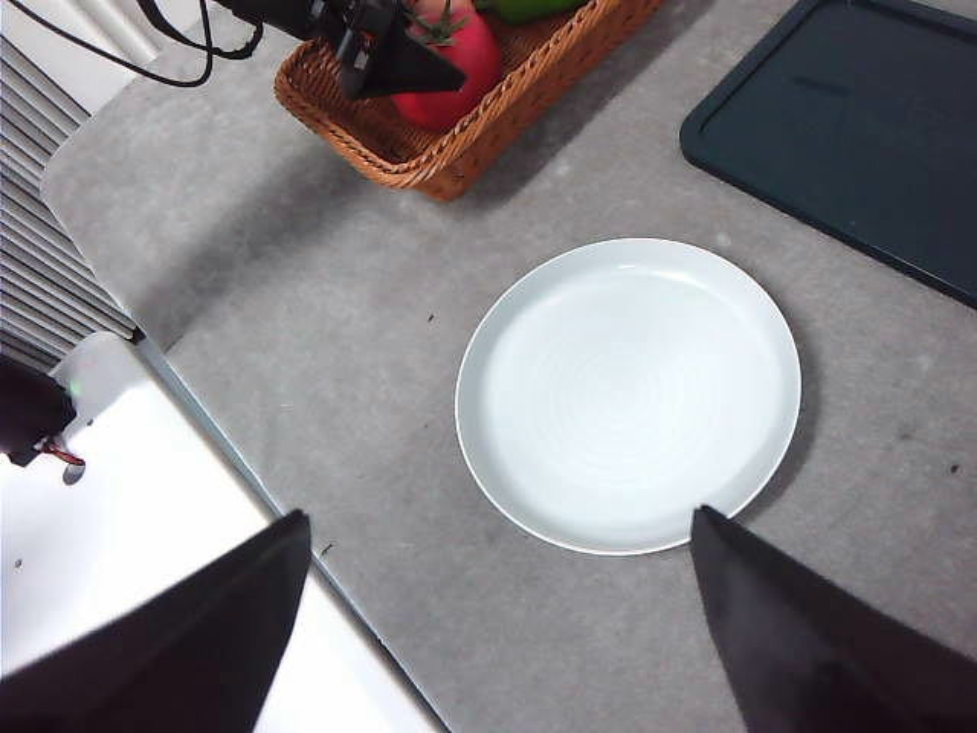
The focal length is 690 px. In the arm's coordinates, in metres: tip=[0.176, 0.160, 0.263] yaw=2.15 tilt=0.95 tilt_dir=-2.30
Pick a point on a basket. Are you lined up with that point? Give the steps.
Basket: at (460, 153)
Spot straight below the gripper: (680, 680)
Error right in the picture ≈ -0.090 m
Error up in the picture ≈ 0.300 m
Picture right, in the arm's axes = (cos(yaw), sin(yaw)) = (cos(2.15), sin(2.15)) = (-0.547, 0.837)
Picture up, in the arm's axes = (-sin(yaw), cos(yaw)) = (-0.837, -0.547)
Move = error right × picture right + error up × picture up = -0.090 × (-0.547, 0.837) + 0.300 × (-0.837, -0.547) = (-0.202, -0.239) m
New position = tip + move = (0.176, 0.160) + (-0.202, -0.239) = (-0.026, -0.079) m
Distance to move = √((-0.202)² + (-0.239)²) = 0.313 m
Lined up (within 0.02 m)? 0.313 ≥ 0.02, so no
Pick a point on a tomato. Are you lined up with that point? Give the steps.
Tomato: at (480, 60)
Spot straight below the gripper: (680, 680)
Error right in the picture ≈ -0.077 m
Error up in the picture ≈ 0.384 m
Picture right, in the arm's axes = (cos(yaw), sin(yaw)) = (cos(2.15), sin(2.15)) = (-0.547, 0.837)
Picture up, in the arm's axes = (-sin(yaw), cos(yaw)) = (-0.837, -0.547)
Move = error right × picture right + error up × picture up = -0.077 × (-0.547, 0.837) + 0.384 × (-0.837, -0.547) = (-0.279, -0.274) m
New position = tip + move = (0.176, 0.160) + (-0.279, -0.274) = (-0.103, -0.114) m
Distance to move = √((-0.279)² + (-0.274)²) = 0.391 m
Lined up (within 0.02 m)? 0.391 ≥ 0.02, so no
